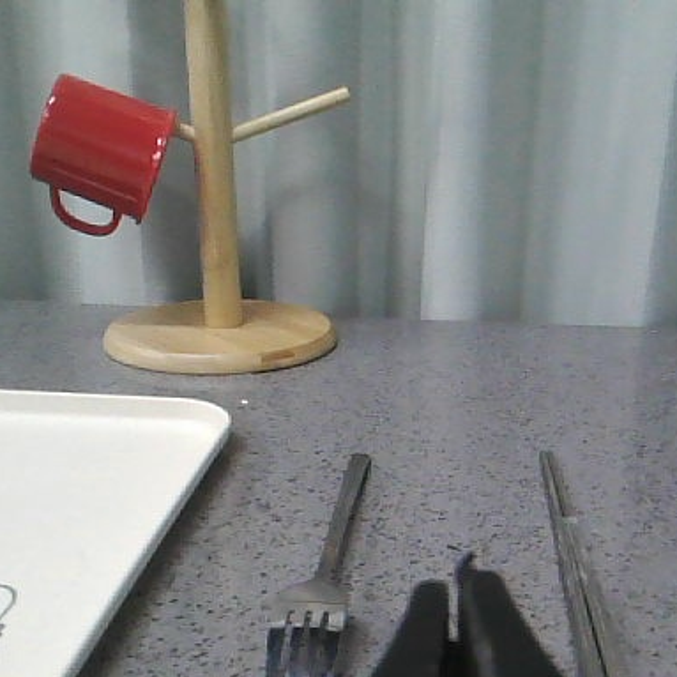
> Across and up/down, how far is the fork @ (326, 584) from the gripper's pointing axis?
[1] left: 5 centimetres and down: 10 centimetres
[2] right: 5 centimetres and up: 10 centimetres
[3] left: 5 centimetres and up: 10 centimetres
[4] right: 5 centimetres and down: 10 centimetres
1
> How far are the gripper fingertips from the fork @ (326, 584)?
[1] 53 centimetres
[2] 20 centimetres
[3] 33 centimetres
2
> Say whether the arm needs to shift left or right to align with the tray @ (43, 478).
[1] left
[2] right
1
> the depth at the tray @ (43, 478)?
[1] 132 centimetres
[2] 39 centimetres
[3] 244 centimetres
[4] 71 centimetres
2
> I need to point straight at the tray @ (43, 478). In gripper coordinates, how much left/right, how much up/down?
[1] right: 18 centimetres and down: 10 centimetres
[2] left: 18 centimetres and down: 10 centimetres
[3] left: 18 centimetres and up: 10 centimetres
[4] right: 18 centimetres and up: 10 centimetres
2
